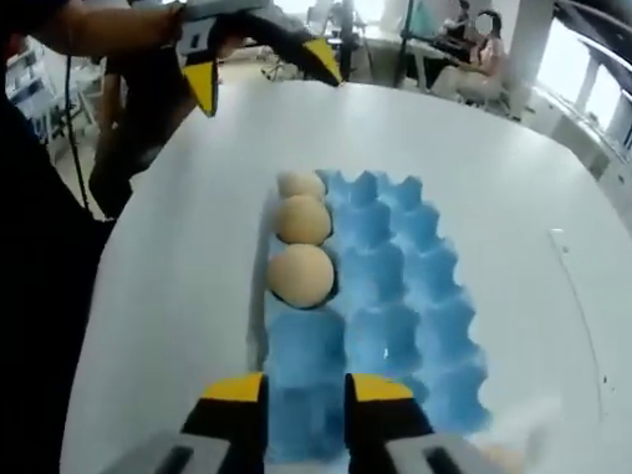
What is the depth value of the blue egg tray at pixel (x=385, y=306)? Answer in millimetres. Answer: 164 millimetres, roughly.
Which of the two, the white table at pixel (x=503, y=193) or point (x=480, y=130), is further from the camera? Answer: Looks like point (x=480, y=130).
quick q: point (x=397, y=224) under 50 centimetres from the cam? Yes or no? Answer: Yes.
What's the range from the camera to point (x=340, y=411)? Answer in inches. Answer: It's about 4.8 inches away.
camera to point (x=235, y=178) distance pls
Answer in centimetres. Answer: 28.9 centimetres from the camera.
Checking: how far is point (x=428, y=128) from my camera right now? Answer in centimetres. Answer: 41.1 centimetres from the camera.
